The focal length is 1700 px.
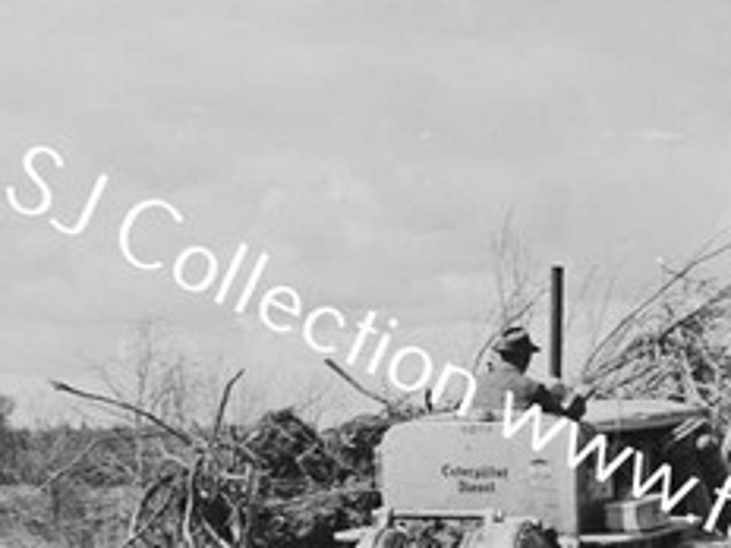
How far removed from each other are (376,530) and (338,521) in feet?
8.70

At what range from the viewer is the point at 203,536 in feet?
36.8

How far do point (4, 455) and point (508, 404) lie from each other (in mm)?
17328

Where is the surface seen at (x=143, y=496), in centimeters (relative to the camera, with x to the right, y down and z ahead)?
(-151, 151, 1159)

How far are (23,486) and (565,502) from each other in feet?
22.1

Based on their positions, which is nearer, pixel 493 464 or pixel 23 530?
pixel 493 464

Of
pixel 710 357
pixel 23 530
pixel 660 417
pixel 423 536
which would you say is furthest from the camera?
pixel 23 530

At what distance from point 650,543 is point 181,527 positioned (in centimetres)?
328

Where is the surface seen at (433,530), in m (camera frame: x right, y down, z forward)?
(0.36, 1.37, 8.99)

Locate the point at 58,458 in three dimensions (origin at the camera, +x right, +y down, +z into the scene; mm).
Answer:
(-2411, 1454, 13472)

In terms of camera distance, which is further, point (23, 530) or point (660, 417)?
point (23, 530)

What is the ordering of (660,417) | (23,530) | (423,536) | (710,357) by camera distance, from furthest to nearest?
(23,530) > (710,357) > (660,417) > (423,536)

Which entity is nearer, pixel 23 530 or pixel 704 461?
pixel 704 461

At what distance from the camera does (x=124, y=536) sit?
12.2m

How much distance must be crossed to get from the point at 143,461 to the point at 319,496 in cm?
140

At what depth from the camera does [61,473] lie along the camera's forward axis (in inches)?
481

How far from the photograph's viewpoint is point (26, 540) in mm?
15936

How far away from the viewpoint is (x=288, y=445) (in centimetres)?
1213

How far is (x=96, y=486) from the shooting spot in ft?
42.4

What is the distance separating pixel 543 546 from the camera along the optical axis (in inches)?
342

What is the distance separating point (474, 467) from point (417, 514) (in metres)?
0.45

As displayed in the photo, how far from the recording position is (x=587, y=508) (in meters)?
9.43

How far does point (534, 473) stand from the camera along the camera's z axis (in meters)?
9.41
